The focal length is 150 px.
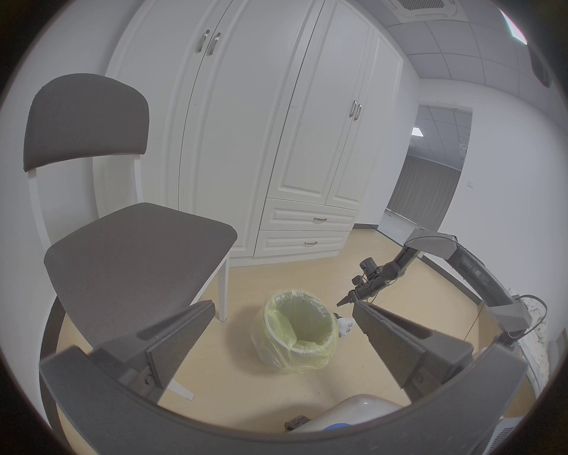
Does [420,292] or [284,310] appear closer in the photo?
[284,310]

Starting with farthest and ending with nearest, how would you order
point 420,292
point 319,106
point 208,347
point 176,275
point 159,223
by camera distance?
1. point 420,292
2. point 319,106
3. point 208,347
4. point 159,223
5. point 176,275

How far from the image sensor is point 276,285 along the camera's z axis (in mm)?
843

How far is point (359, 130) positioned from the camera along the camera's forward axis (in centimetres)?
78.4

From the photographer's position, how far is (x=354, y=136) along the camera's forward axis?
2.597ft

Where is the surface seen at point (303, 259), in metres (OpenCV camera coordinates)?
(0.144, 0.230, 1.130)

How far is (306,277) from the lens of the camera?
0.977 m

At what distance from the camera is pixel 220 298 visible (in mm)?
493

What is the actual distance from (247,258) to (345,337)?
26.91 inches

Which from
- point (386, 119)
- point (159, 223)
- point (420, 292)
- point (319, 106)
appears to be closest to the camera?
point (159, 223)

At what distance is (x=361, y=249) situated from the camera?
161.5cm

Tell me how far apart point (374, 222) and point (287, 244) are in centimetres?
217.2

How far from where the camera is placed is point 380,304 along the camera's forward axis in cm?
89.1

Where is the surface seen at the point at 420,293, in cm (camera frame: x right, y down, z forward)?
(127.6, 60.9, 107.4)

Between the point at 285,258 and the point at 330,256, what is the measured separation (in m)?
0.467

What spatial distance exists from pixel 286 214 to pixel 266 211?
0.403 feet

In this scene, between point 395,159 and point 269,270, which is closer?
point 269,270

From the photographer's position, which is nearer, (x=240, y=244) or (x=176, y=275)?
(x=176, y=275)

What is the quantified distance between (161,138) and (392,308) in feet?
5.131

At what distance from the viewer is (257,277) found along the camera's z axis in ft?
2.826

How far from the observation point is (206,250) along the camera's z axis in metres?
0.294

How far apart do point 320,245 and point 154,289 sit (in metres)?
1.069

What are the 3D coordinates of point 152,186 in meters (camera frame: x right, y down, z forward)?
(-0.531, -0.168, 0.491)
